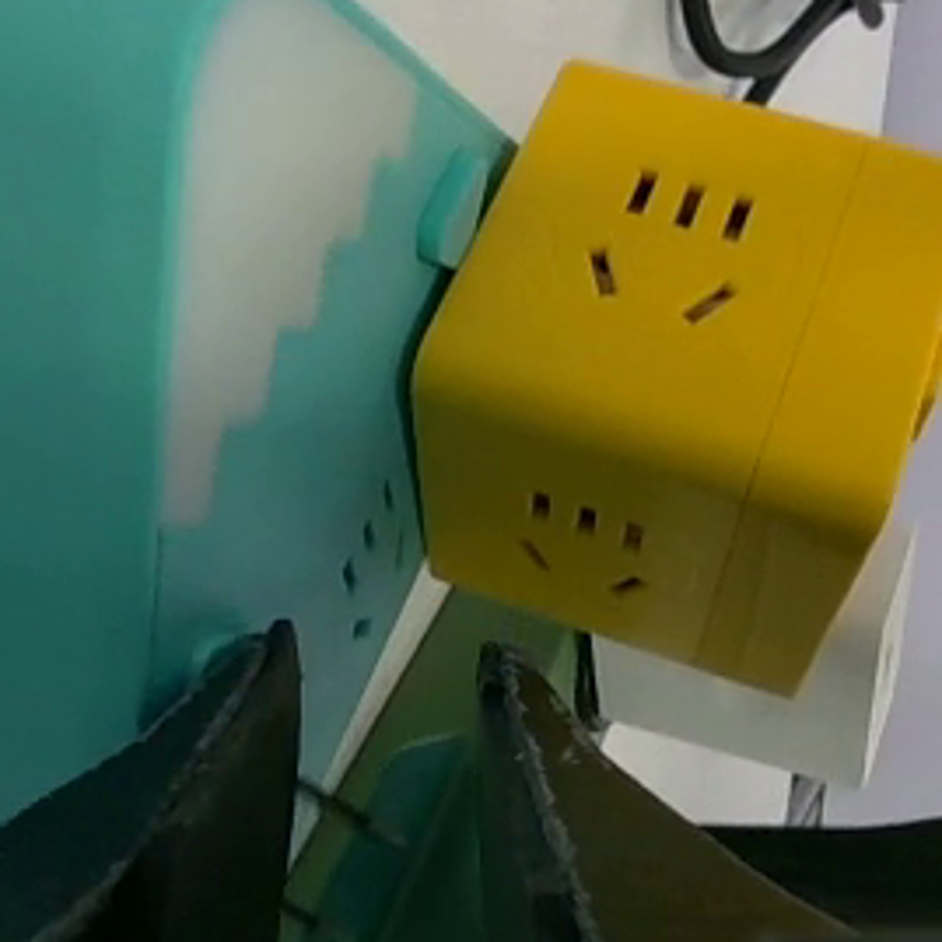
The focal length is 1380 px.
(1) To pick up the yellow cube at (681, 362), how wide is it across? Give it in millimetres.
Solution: 57 mm
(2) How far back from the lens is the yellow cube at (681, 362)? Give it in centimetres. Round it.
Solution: 16 cm
